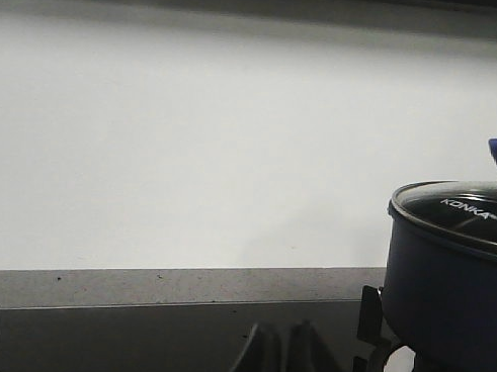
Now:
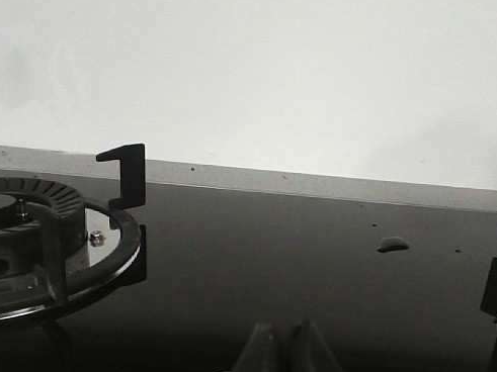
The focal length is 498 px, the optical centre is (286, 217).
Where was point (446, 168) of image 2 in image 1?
[315, 251]
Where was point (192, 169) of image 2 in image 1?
[58, 278]
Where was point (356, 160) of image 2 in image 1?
[230, 251]
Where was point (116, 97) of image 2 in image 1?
out of view
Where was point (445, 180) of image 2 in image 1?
[316, 262]
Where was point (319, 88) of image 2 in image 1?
[186, 188]
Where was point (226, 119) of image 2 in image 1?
[92, 225]
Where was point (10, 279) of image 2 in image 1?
out of view
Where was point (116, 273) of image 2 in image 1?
out of view
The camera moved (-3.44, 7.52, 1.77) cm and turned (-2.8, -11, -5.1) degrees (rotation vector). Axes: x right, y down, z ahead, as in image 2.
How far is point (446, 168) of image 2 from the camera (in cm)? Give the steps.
Same point in image 1: (315, 251)
Lens distortion: small
Without the rotation = (315, 251) rotated by (2.8, 11, 5.1) degrees = (411, 234)
Parallax in y = 234 - 168 = 66 px
Pixels from centre = 234 - 217 = 17 px
Depth = (focal length · move down - pixels from centre · move ahead) / parallax = (498 · 7.52 - 17 · 1.77) / 66 = (3744.96 - 30.09) / 66 = 3714.87 / 66 = 56.3 cm
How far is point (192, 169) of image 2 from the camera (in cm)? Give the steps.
Same point in image 1: (58, 278)
Lens distortion: small
Without the rotation = (58, 278) rotated by (2.8, 11, 5.1) degrees = (163, 235)
Parallax in y = 235 - 169 = 66 px
Pixels from centre = 235 - 217 = 18 px
Depth = (focal length · move down - pixels from centre · move ahead) / parallax = (498 · 7.52 - 18 · 1.77) / 66 = (3744.96 - 31.86) / 66 = 3713.1 / 66 = 56.3 cm
